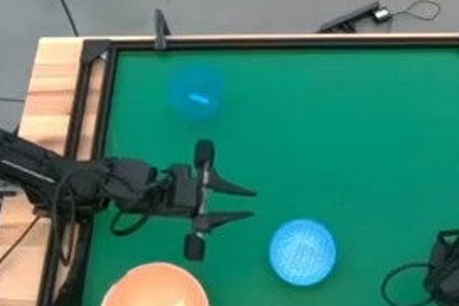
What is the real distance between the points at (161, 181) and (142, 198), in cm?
5.6
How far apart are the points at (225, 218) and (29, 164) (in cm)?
28.9
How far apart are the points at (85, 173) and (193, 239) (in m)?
0.19
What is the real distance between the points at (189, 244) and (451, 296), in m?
0.38
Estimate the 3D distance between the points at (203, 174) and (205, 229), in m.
0.08
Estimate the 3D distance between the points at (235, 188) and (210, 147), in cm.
7.5
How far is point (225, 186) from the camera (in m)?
0.84
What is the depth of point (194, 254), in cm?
79.4
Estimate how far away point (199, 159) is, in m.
0.84
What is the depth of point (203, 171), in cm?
85.7
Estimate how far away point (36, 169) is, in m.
0.76
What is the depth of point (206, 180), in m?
0.85
